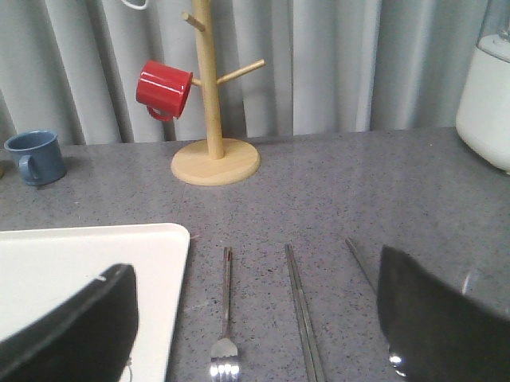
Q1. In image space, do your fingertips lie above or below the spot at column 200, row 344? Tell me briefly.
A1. The fingertips appear above the spot at column 200, row 344 in the picture.

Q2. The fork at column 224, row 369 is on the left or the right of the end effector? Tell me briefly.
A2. The lateral correction needed for the fork at column 224, row 369 is to the left.

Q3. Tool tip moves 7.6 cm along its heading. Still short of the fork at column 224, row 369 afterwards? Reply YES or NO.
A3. YES.

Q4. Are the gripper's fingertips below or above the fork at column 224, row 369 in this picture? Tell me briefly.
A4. The gripper's fingertips appear above the fork at column 224, row 369 in the picture.

